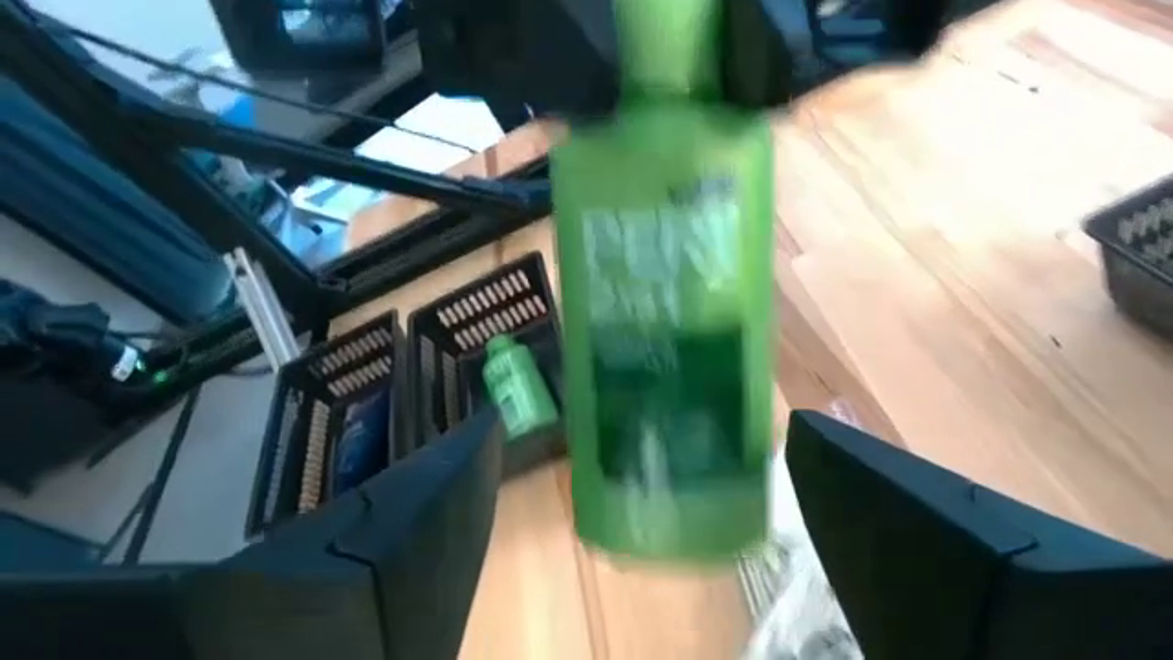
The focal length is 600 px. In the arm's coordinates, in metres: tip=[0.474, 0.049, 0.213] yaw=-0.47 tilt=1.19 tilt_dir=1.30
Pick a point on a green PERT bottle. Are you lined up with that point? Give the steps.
Green PERT bottle: at (662, 173)
Spot straight below the gripper: (655, 431)
Offset right in the picture ≈ 0.018 m
Offset up in the picture ≈ 0.014 m
Picture right, in the arm's axes = (cos(yaw), sin(yaw)) = (cos(-0.47), sin(-0.47)) = (0.892, -0.453)
Picture up, in the arm's axes = (-sin(yaw), cos(yaw)) = (0.453, 0.892)
Move = offset right × picture right + offset up × picture up = 0.018 × (0.892, -0.453) + 0.014 × (0.453, 0.892) = (0.022, 0.004) m
Goal = tip + move = (0.474, 0.049) + (0.022, 0.004) = (0.496, 0.053) m
Distance to move = √(0.022² + 0.004²) = 0.022 m
Lined up (within 0.02 m)? 0.022 ≥ 0.02, so no
